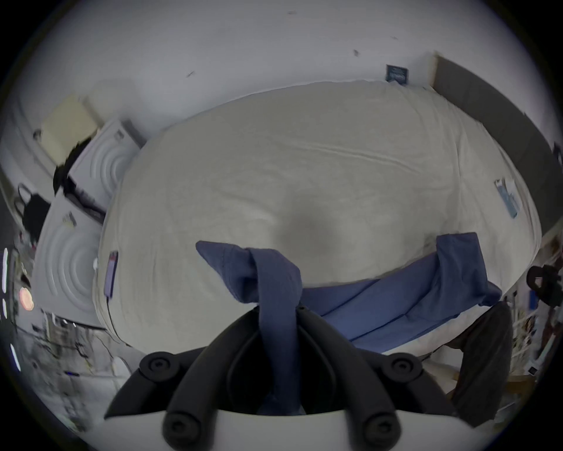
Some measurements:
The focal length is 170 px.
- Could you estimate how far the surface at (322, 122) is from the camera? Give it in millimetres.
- Approximately 440 millimetres.
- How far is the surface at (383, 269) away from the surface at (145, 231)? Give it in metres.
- Approximately 0.64 metres.
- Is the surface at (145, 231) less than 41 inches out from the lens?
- Yes.
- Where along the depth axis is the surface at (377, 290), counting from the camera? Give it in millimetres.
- Approximately 214 millimetres.
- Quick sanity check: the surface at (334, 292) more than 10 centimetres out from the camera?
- Yes.
